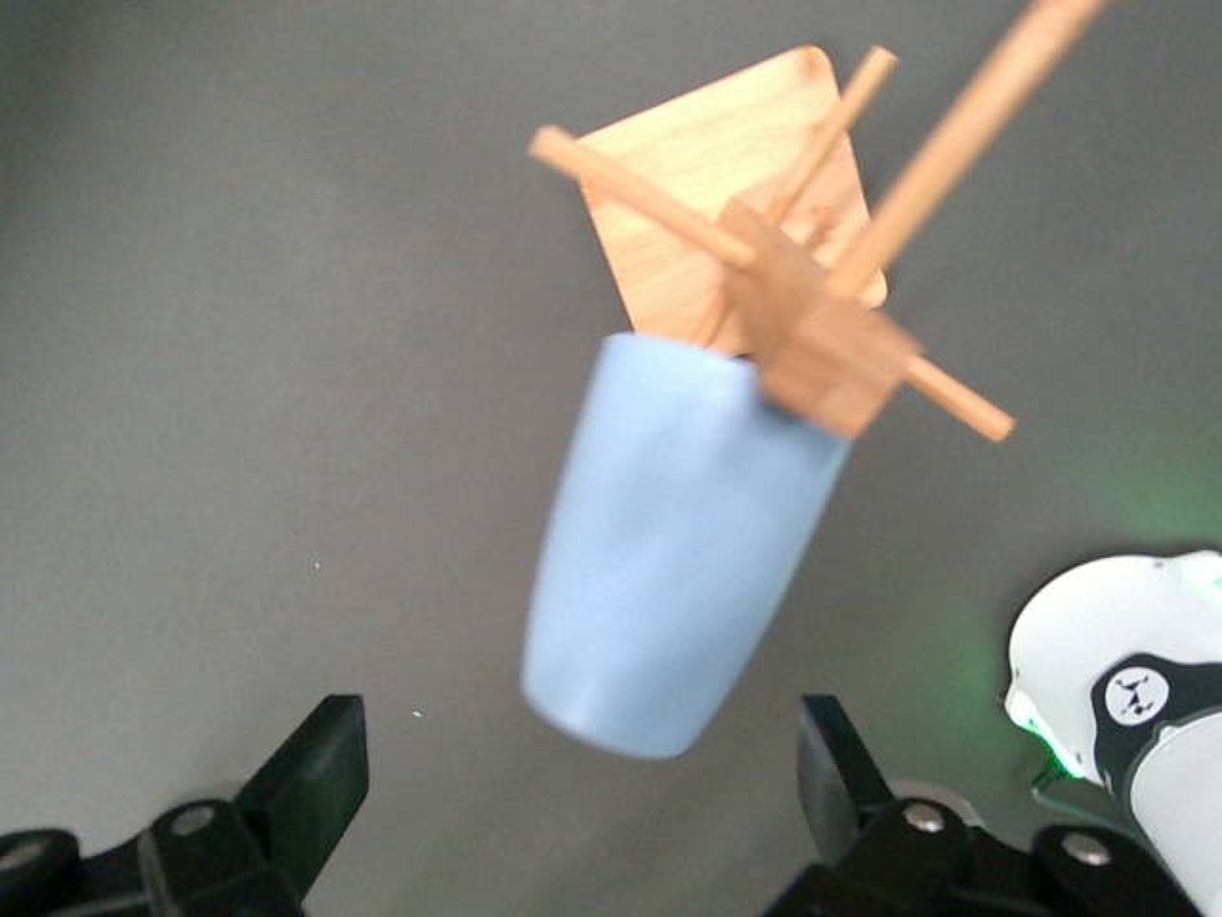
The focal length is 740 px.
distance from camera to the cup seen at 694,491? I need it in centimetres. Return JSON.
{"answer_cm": 18.6}
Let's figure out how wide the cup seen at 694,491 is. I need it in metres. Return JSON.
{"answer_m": 0.069}
